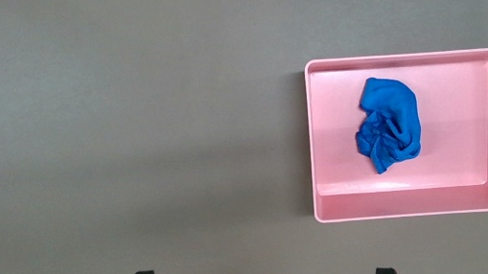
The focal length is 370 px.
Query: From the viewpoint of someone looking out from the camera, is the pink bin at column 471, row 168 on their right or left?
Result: right
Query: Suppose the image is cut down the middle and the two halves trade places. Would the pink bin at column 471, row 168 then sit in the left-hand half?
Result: yes
